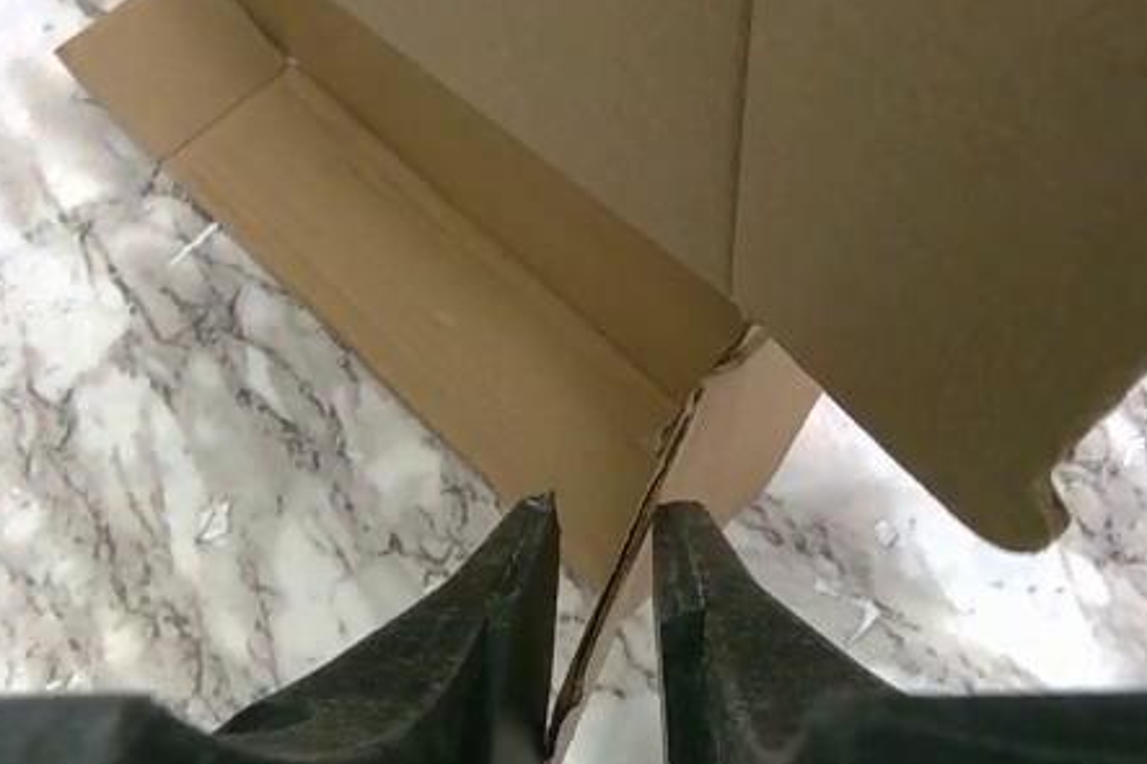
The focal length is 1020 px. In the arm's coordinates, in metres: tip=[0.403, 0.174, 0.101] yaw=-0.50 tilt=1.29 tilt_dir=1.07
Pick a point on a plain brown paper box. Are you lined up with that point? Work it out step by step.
Plain brown paper box: at (407, 91)
Where the gripper would land if lowered straight down: (612, 629)
Gap right in the picture ≈ -0.049 m
Gap up in the picture ≈ 0.119 m
Picture right, in the arm's axes = (cos(yaw), sin(yaw)) = (cos(-0.50), sin(-0.50)) = (0.878, -0.479)
Picture up, in the arm's axes = (-sin(yaw), cos(yaw)) = (0.479, 0.878)
Move = gap right · picture right + gap up · picture up = -0.049 · (0.878, -0.479) + 0.119 · (0.479, 0.878) = (0.014, 0.128) m
Goal = tip + move = (0.403, 0.174) + (0.014, 0.128) = (0.417, 0.302) m
Distance to move = √(0.014² + 0.128²) = 0.129 m
Lined up (within 0.02 m)? 0.129 ≥ 0.02, so no
